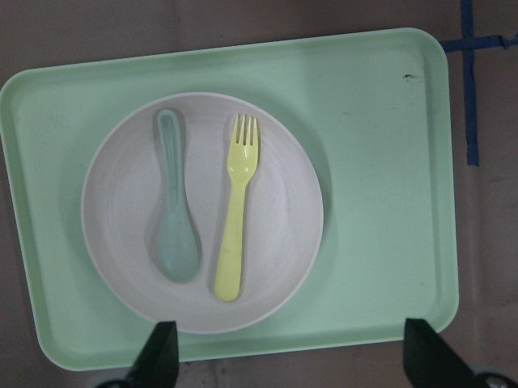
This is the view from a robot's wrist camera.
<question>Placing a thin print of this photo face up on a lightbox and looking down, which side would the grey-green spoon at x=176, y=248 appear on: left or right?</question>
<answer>left</answer>
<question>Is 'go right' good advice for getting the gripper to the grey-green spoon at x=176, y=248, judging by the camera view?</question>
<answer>no</answer>
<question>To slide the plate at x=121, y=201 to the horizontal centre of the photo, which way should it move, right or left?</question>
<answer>right</answer>
